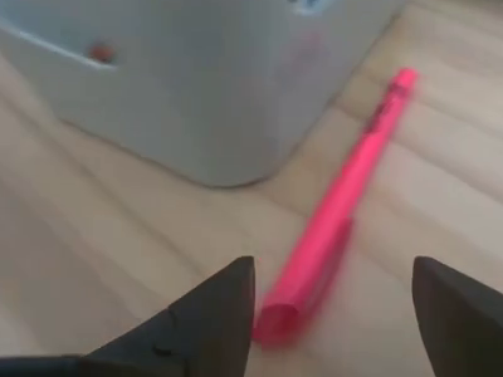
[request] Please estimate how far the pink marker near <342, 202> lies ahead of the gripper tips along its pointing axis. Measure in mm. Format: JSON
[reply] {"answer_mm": 39}
